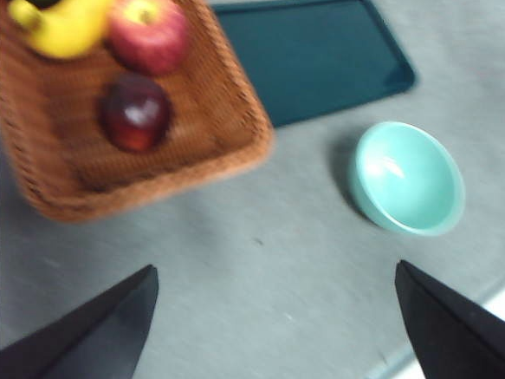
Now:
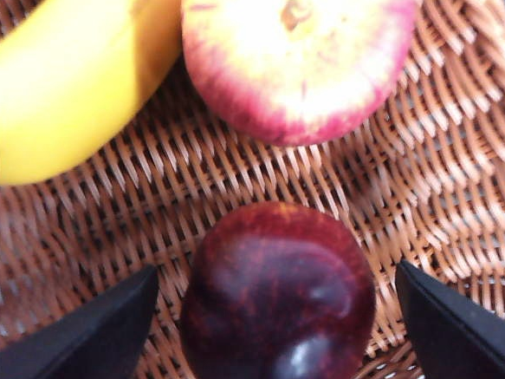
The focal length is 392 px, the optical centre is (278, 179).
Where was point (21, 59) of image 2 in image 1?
[50, 13]
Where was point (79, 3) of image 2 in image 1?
[69, 5]
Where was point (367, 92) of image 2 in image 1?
[167, 39]
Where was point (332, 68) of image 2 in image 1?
[155, 30]
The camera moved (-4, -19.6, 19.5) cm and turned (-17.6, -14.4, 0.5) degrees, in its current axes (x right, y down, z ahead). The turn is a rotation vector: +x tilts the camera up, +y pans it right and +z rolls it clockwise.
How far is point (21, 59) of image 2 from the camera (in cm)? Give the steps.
Same point in image 1: (50, 13)
Lens distortion: small
With the camera's turn undone = (50, 13) rotated by (17.6, 14.4, -0.5) degrees = (136, -122)
Shift in y = -122 - 59 = -181 px
Pixels from centre = -122 - 179 = -301 px
Depth = (focal length * move down - pixels from centre * move ahead) / shift = (392 * (-19.6) - (-301) * 19.5) / (-181) = (-7683.2 - (-5869.5)) / (-181) = -1813.7 / (-181) = 10.0 cm
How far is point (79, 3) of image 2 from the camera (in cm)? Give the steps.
Same point in image 1: (69, 5)
Lens distortion: small
With the camera's turn undone = (69, 5) rotated by (17.6, 14.4, -0.5) degrees = (153, -136)
Shift in y = -136 - 3 = -139 px
Pixels from centre = -136 - 179 = -315 px
Depth = (focal length * move down - pixels from centre * move ahead) / shift = (392 * (-19.6) - (-315) * 19.5) / (-139) = (-7683.2 - (-6142.5)) / (-139) = -1540.7 / (-139) = 11.1 cm
